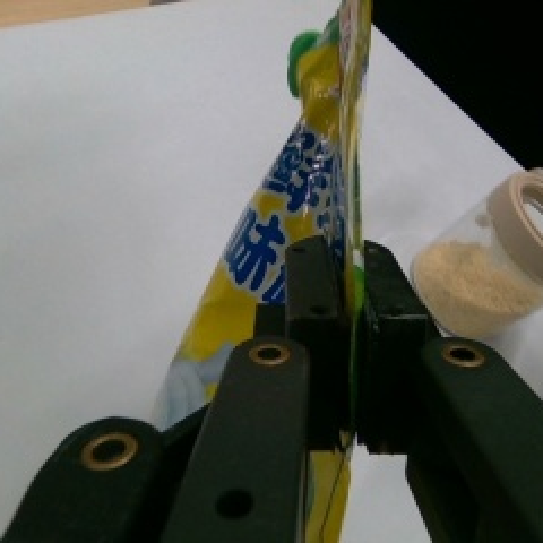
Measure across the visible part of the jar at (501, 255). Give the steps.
Real span ≈ 7.2 cm
Edge pixels: (471, 210), (536, 308)
Apparent span = √((536 − 471)² + (308 − 210)²) = 118 px
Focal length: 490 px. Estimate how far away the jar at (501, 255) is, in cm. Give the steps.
Depth = focal length × real span / apparent span = 490 × 7.2 / 118 = 29.9 cm
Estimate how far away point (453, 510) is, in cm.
6.9
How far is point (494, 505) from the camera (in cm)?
5.2
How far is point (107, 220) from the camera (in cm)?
25.5
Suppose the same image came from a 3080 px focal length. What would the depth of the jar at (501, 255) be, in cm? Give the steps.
Depth = focal length × real span / apparent span = 3080 × 7.2 / 118 = 187.9 cm
